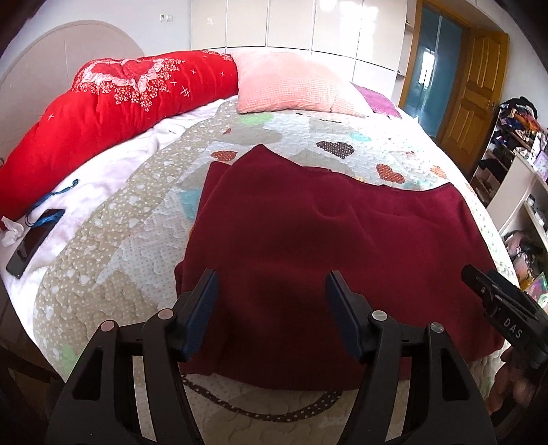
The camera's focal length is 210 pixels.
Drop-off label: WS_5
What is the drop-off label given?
The drop-off label is WS_5.
Depth check: which is nearer the camera, the heart-patterned quilt seen at (137, 219) or the spot at pixel (159, 148)? Reply in plain English.
Looking at the heart-patterned quilt seen at (137, 219) and the spot at pixel (159, 148), the camera sits closer to the heart-patterned quilt seen at (137, 219).
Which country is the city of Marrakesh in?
Marrakesh is in Morocco.
How far does the camera sit from the maroon garment seen at (325, 240)? Reply in plain English.
In this image, the depth of the maroon garment seen at (325, 240) is roughly 169 millimeters.
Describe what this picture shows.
Two black gripper arms reach towards a dark red garment spread on a bed, with pillows at the far end and an open wooden door behind.
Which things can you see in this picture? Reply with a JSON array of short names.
["bed", "maroon garment", "patterned bed cover", "red pillow", "pink pillow", "phone", "blue cable", "wooden door", "shelves with clothes", "black gripper arms"]
Length of the straight line joining the heart-patterned quilt seen at (137, 219) and the spot at pixel (345, 266)? Reply in plain English.
The estimated distance from the spot at pixel (345, 266) to the heart-patterned quilt seen at (137, 219) is 232 millimeters.
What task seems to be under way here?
Folding a garment on a bed.
